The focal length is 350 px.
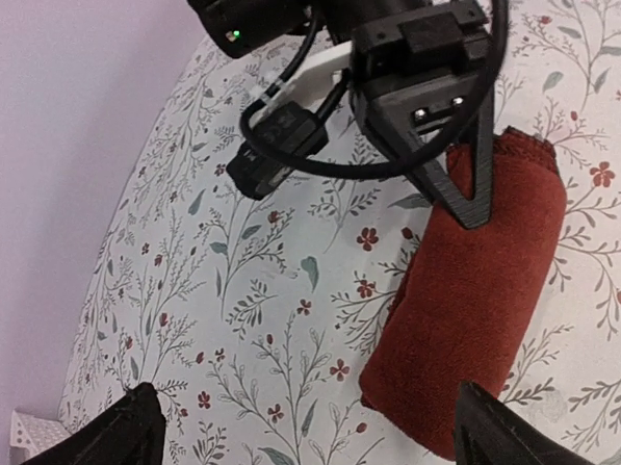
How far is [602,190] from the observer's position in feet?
0.546

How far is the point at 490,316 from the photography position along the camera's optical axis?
0.148 meters

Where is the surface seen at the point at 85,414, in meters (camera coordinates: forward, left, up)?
(0.381, 0.312, -0.255)

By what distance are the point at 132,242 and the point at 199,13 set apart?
1.113 feet

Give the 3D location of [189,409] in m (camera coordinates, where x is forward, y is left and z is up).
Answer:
(0.283, 0.109, -0.161)

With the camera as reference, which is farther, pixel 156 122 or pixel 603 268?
pixel 156 122

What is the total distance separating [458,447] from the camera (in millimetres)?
85

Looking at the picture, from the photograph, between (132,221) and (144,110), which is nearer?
(132,221)

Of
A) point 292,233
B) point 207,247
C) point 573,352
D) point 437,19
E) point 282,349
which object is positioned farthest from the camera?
point 207,247

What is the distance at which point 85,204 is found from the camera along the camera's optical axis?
0.459 m

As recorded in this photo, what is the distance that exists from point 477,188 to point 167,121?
1.574ft

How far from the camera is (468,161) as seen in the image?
0.550 ft

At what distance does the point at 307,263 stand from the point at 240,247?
0.251 feet

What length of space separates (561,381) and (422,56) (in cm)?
18.2

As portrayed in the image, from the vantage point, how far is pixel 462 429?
86 millimetres

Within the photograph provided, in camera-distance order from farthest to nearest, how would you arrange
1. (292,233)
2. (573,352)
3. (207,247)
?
(207,247) > (292,233) > (573,352)

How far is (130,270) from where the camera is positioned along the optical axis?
412mm

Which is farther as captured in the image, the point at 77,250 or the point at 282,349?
the point at 77,250

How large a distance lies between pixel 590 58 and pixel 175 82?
0.583 metres

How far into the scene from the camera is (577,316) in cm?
15.6

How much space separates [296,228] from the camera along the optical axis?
0.939ft

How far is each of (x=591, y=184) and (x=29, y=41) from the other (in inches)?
25.01

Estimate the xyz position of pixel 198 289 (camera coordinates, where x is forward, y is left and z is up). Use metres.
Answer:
(0.328, 0.108, -0.055)
